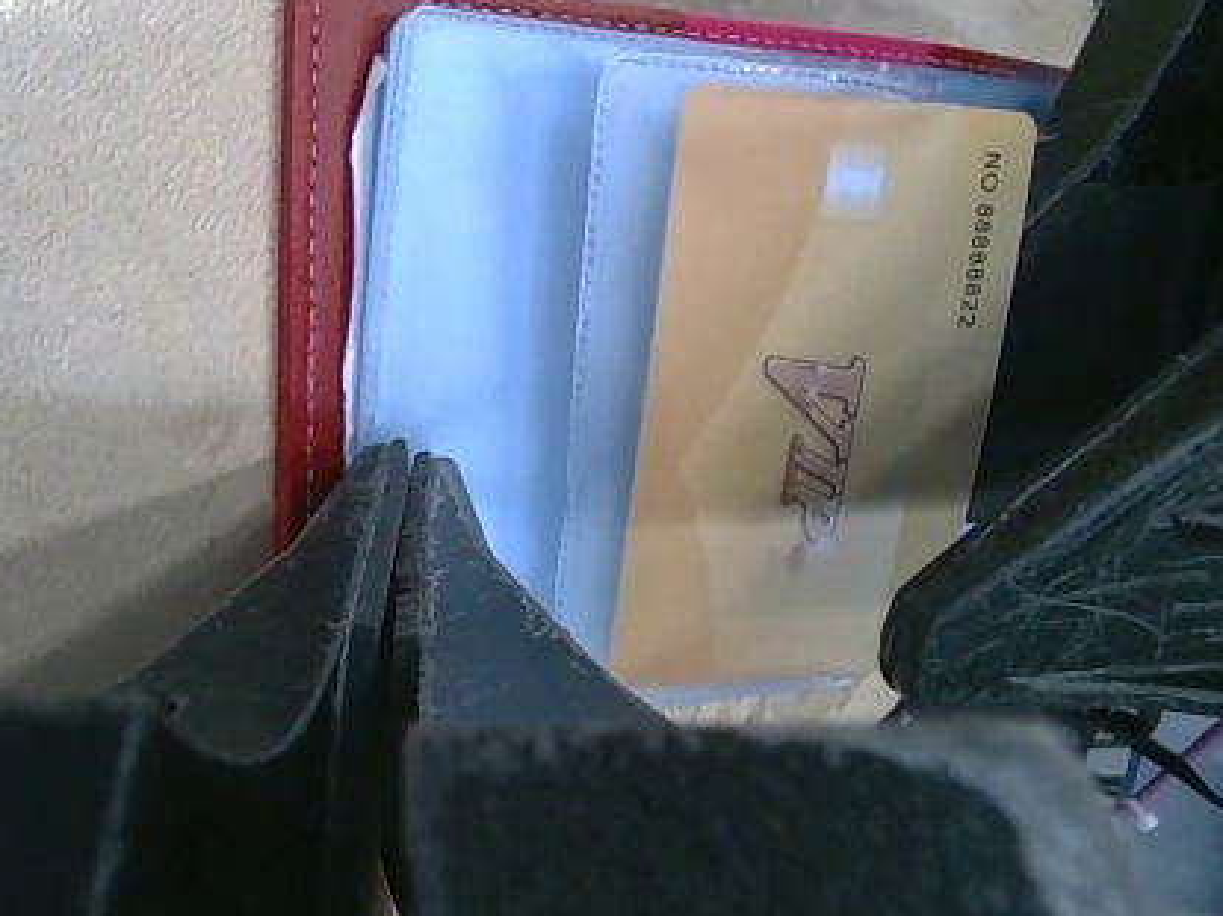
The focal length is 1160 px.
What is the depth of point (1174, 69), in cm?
16.1
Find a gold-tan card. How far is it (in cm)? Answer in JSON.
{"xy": [840, 229], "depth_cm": 15.4}
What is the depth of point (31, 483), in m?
0.12
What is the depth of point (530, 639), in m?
0.09
